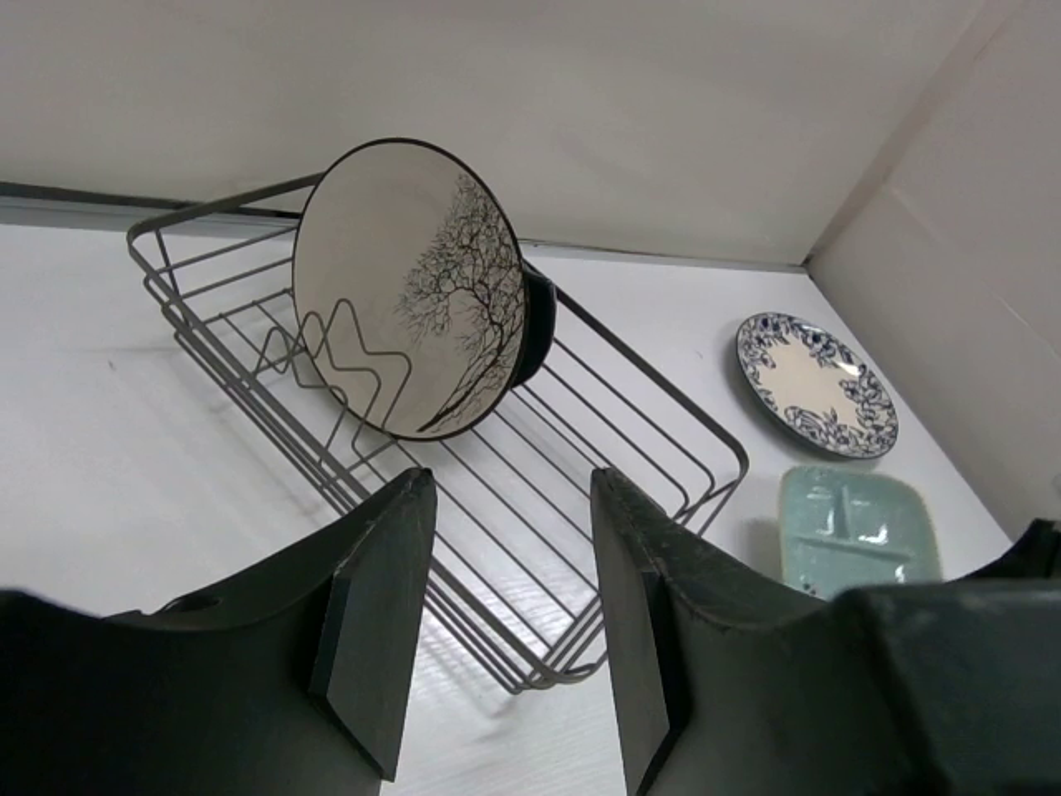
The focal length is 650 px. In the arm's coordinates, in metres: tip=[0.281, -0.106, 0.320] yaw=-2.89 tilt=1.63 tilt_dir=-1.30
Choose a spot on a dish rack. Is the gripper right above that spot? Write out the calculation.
Dish rack: at (514, 572)
Going straight down, the gripper lands at: (344, 785)
Error right in the picture ~ 0.097 m
Error up in the picture ~ 0.147 m
Picture right, in the arm's axes = (cos(yaw), sin(yaw)) = (cos(-2.89), sin(-2.89)) = (-0.969, -0.249)
Picture up, in the arm's axes = (-sin(yaw), cos(yaw)) = (0.249, -0.969)
Move = error right * picture right + error up * picture up = 0.097 * (-0.969, -0.249) + 0.147 * (0.249, -0.969) = (-0.057, -0.167) m
New position = tip + move = (0.281, -0.106) + (-0.057, -0.167) = (0.224, -0.273) m
Length of the move = sqrt((-0.057)**2 + (-0.167)**2) = 0.176 m
Lined up (within 0.02 m)? 0.176 >= 0.02, so no
